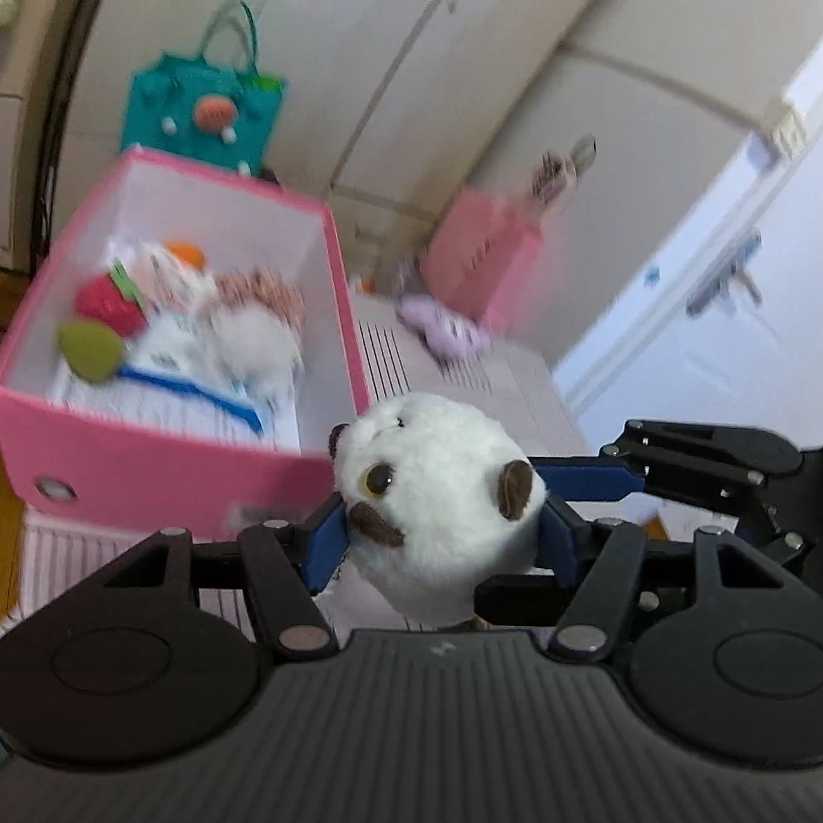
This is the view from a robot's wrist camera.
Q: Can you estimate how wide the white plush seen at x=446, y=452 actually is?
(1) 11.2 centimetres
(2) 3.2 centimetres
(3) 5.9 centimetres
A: 3
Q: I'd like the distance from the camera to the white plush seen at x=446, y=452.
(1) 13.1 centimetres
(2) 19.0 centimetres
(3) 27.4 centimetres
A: 1
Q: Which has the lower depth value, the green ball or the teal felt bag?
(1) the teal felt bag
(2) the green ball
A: 2
